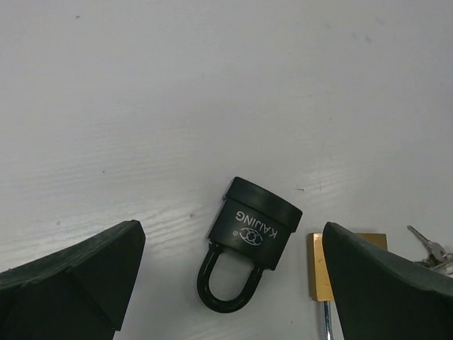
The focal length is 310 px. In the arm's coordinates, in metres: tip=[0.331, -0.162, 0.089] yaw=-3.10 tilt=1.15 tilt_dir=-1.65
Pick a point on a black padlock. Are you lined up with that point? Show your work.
Black padlock: pixel (250, 236)
Spot straight below the gripper: (211, 238)
Error right in the image ≈ 0.026 m
Error up in the image ≈ 0.002 m
Image right, in the arm's axes = (cos(yaw), sin(yaw)) = (cos(-3.10), sin(-3.10)) = (-0.999, -0.042)
Image up, in the arm's axes = (-sin(yaw), cos(yaw)) = (0.042, -0.999)
Move = error right · image right + error up · image up = 0.026 · (-0.999, -0.042) + 0.002 · (0.042, -0.999) = (-0.026, -0.003) m
Target = tip + move = (0.331, -0.162) + (-0.026, -0.003) = (0.305, -0.165) m
Length of the move = √((-0.026)² + (-0.003)²) = 0.026 m
Lined up (within 0.02 m)? 0.026 ≥ 0.02, so no
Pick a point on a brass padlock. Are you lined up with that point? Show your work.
Brass padlock: pixel (320, 275)
Spot straight below the gripper: (211, 238)
Error right in the image ≈ 0.084 m
Error up in the image ≈ -0.025 m
Image right, in the arm's axes = (cos(yaw), sin(yaw)) = (cos(-3.10), sin(-3.10)) = (-0.999, -0.042)
Image up, in the arm's axes = (-sin(yaw), cos(yaw)) = (0.042, -0.999)
Move = error right · image right + error up · image up = 0.084 · (-0.999, -0.042) + (-0.025) · (0.042, -0.999) = (-0.085, 0.021) m
Target = tip + move = (0.331, -0.162) + (-0.085, 0.021) = (0.246, -0.141) m
Length of the move = √((-0.085)² + 0.021²) = 0.088 m
Lined up (within 0.02 m)? 0.088 ≥ 0.02, so no
